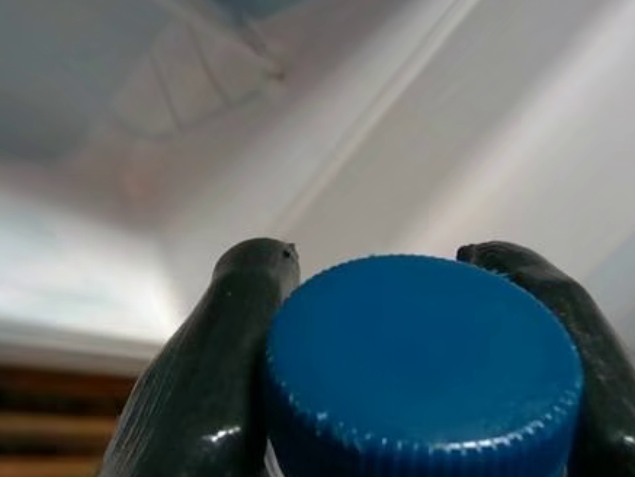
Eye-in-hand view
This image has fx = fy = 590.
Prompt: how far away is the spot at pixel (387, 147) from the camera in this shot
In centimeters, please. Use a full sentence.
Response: The distance between the lens and the spot at pixel (387, 147) is 29.3 cm.

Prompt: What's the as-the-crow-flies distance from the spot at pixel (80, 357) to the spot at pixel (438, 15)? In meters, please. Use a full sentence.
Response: The segment joining the spot at pixel (80, 357) and the spot at pixel (438, 15) has a length of 0.301 m.

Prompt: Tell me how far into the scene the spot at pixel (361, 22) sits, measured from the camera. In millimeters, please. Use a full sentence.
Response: From the lens, the spot at pixel (361, 22) is about 374 mm away.

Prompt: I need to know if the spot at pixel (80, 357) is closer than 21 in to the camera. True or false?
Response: true

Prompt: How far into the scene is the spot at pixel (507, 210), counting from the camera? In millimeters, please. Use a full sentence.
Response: Seen from the camera, the spot at pixel (507, 210) lies at a depth of 276 mm.

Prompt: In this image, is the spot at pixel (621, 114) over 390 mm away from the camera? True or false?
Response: false

